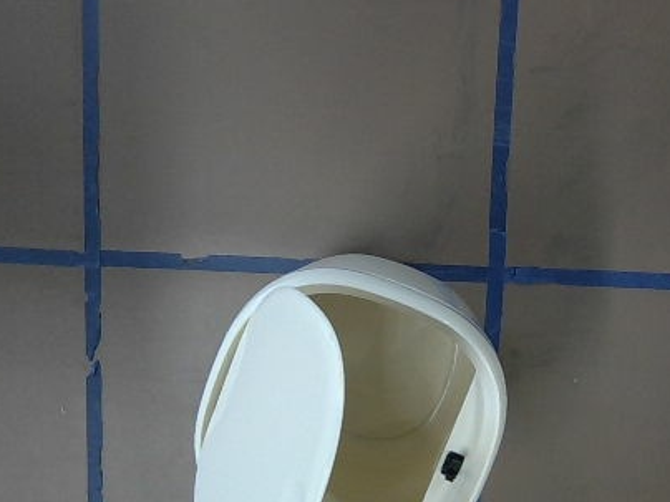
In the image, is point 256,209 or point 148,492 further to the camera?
point 148,492

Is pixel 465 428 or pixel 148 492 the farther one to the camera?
pixel 148 492

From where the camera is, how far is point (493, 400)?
0.323 metres

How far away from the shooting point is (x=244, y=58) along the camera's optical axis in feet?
1.499

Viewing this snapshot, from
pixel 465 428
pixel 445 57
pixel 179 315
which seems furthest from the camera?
pixel 179 315

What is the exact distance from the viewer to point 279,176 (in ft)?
1.516

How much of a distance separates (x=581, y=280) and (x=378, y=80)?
16.8 cm

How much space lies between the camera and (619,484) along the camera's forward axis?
1.494 feet

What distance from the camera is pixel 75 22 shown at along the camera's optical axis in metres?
0.465

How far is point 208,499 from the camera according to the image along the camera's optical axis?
32.0 cm

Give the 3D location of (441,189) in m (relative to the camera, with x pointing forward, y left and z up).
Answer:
(0.450, -0.063, 0.036)

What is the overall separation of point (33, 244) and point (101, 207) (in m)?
0.049

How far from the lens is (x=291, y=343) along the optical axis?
0.294 meters

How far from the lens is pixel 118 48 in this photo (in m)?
0.464

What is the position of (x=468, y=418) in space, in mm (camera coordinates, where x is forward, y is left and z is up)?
(331, -59, -74)

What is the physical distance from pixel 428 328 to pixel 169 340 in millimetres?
159

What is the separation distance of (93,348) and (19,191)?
10.4 cm

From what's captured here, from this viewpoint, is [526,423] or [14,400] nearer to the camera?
[526,423]

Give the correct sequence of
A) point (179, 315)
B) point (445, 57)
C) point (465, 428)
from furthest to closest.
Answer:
point (179, 315), point (445, 57), point (465, 428)

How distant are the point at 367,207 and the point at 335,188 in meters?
0.022

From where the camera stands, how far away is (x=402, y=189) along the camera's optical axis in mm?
453

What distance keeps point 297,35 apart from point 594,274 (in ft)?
0.731

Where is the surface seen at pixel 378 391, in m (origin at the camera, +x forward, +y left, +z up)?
(0.464, -0.027, -0.086)
